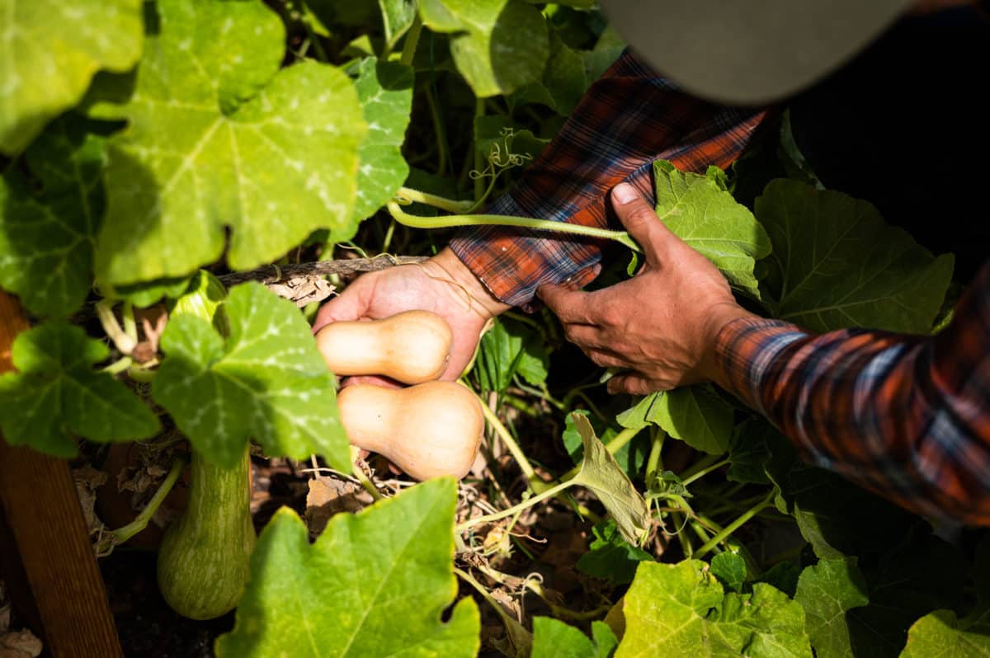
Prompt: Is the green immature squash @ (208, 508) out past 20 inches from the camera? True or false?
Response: true

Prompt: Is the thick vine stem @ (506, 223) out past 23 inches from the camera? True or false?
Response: true

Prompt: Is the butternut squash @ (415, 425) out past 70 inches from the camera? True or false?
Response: false

